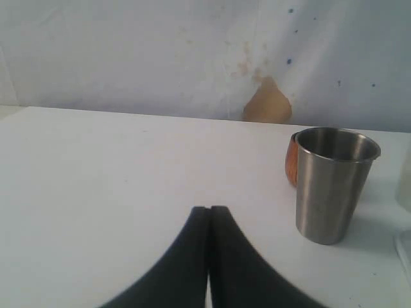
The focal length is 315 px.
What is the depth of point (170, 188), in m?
0.467
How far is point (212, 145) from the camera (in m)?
0.603
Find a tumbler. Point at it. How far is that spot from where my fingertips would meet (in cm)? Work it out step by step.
Where the fingertips would meet: at (208, 224), depth ≈ 12.0 cm
Tumbler: at (330, 185), depth ≈ 32.6 cm
Ahead = object depth − fingertip depth = 32.6 − 12.0 = 20.6 cm
Right of the fingertips ≈ 12.8 cm
Down from the fingertips ≈ 1.5 cm
Total distance = √(ahead² + right² + down²) = √(20.6² + 12.8² + 1.5²) = 24.3 cm
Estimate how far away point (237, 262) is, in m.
0.078
